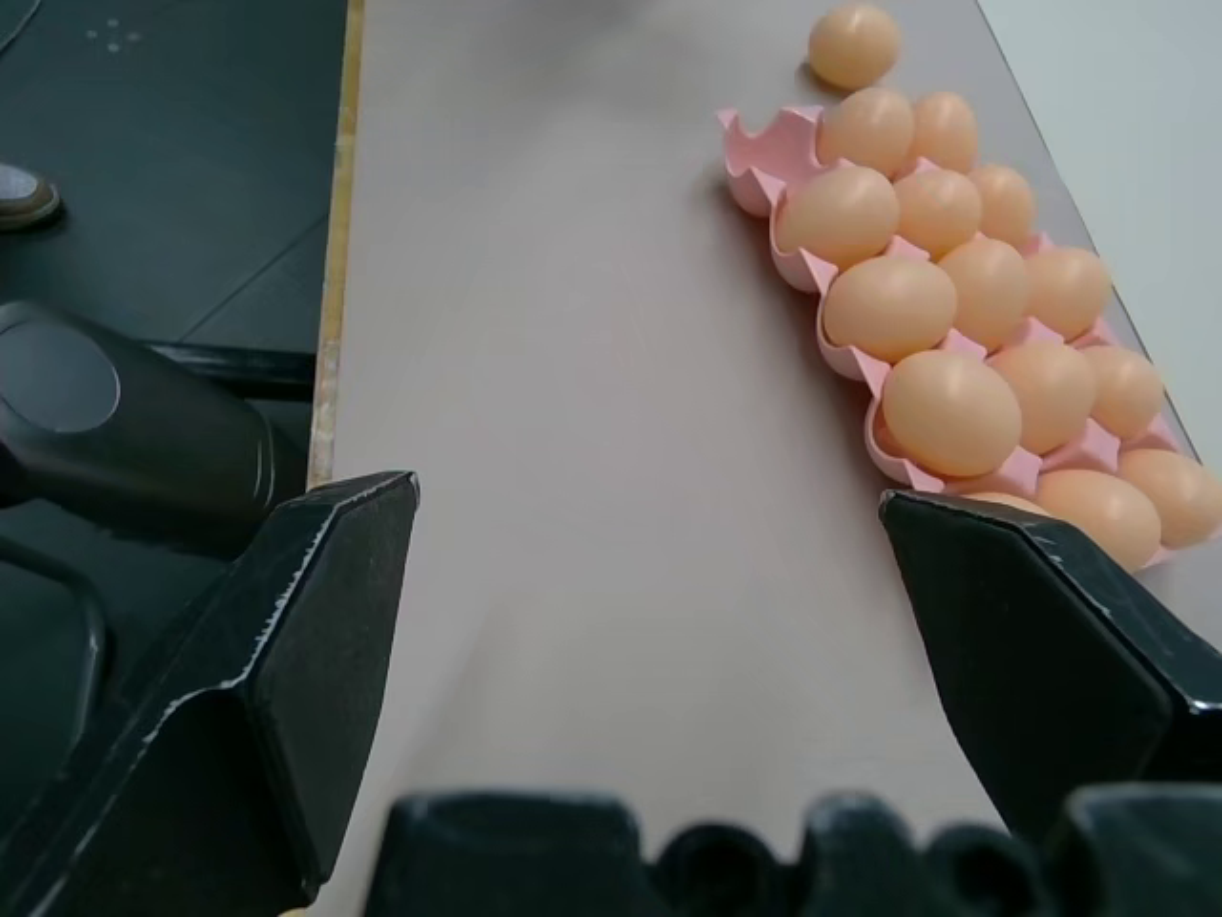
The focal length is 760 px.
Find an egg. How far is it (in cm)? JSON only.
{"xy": [951, 415], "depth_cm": 24.6}
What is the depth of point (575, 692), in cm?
21.6
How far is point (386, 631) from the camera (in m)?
0.091
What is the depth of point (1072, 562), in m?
0.069
